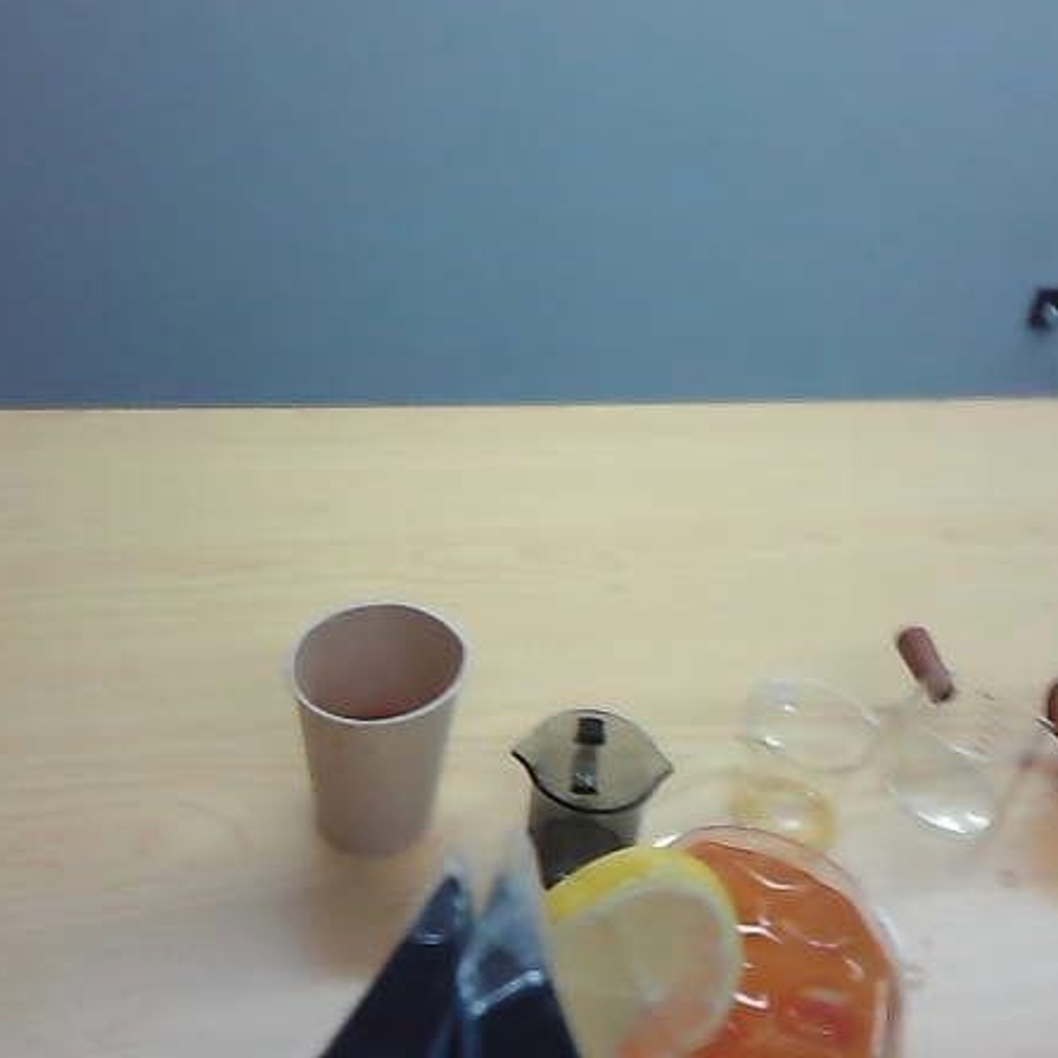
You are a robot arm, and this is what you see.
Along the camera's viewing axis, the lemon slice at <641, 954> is 21.7 centimetres out.
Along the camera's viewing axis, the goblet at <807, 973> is 24.3 centimetres out.
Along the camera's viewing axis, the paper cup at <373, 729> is 42.3 centimetres out.
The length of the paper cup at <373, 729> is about 10.8 centimetres.
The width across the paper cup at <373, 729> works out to 6.4 centimetres.
